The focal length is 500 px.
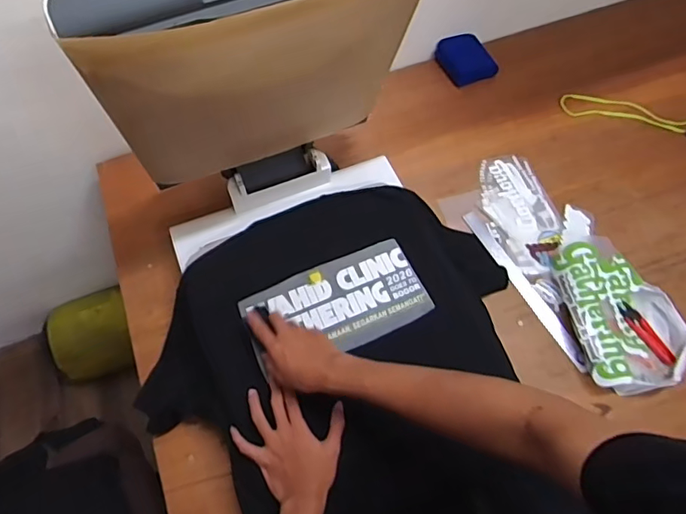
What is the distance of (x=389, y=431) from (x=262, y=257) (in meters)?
0.32

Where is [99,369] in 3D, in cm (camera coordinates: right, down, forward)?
(-74.0, 33.5, 150.6)

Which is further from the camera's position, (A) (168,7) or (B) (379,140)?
(B) (379,140)

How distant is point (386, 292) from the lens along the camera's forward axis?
0.81 metres

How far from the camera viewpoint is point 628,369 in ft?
2.79

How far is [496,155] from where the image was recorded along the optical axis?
1062 millimetres

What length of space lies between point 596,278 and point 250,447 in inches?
24.93

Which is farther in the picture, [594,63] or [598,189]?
[594,63]

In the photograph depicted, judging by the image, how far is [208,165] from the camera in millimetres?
801

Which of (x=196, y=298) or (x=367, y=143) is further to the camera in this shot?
(x=367, y=143)

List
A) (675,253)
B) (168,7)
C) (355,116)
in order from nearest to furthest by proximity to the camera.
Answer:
(168,7)
(355,116)
(675,253)

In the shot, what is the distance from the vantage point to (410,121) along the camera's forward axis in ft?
3.51

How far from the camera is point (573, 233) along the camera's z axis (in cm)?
98.3

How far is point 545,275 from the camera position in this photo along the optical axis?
0.94 meters

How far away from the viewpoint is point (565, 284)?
91.6cm

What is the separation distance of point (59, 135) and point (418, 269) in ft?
4.36

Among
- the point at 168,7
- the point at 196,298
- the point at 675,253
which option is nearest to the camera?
the point at 168,7

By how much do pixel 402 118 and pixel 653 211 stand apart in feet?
1.71

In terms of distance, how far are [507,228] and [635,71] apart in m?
0.71

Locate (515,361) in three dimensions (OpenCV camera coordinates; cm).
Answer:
(29.9, 17.9, 92.8)

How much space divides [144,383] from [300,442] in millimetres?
303

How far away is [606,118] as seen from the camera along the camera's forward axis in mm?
1091

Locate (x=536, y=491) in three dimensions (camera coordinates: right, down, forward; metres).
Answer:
(0.191, 0.232, 0.544)
